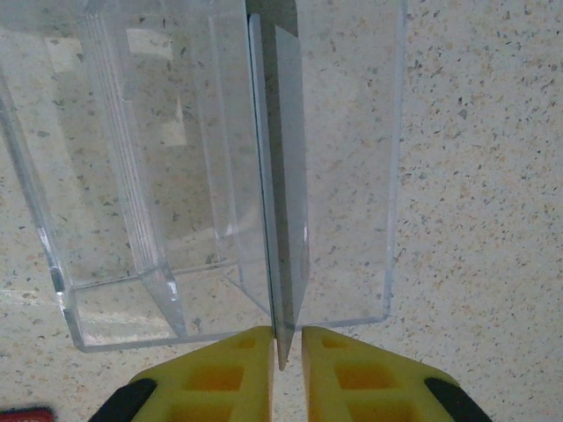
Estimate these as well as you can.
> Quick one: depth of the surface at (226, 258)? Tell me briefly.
The depth at the surface at (226, 258) is 16.1 cm.
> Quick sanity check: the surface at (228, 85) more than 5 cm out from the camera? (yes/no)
Yes
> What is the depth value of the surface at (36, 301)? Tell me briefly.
The depth at the surface at (36, 301) is 14.5 cm.
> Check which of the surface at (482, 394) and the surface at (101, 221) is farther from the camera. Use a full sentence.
In this photo, of the surface at (482, 394) and the surface at (101, 221), the more distant one is the surface at (482, 394).
